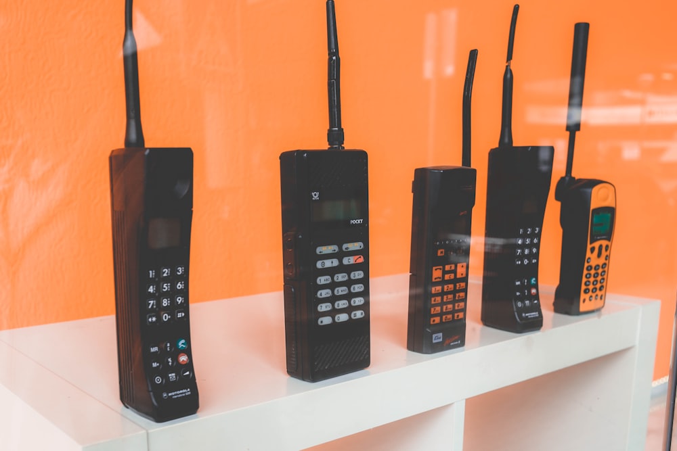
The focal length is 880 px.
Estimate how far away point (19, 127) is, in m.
0.73
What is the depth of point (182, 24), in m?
0.82
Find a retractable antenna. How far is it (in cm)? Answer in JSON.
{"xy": [575, 101], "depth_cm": 108.7}
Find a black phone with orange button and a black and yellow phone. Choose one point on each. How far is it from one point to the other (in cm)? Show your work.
Black phone with orange button: at (441, 247), depth ≈ 79.2 cm
Black and yellow phone: at (583, 213), depth ≈ 93.5 cm
Offset in the image plane ≈ 17.1 cm
Depth offset = 93.5 - 79.2 = 14.3 cm
Total distance = √(offset in the image plane² + depth offset²) = √(17.1² + 14.3²) = 22.3 cm
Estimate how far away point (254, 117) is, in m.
0.89
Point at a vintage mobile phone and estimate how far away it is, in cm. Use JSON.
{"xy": [514, 221], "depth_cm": 86.2}
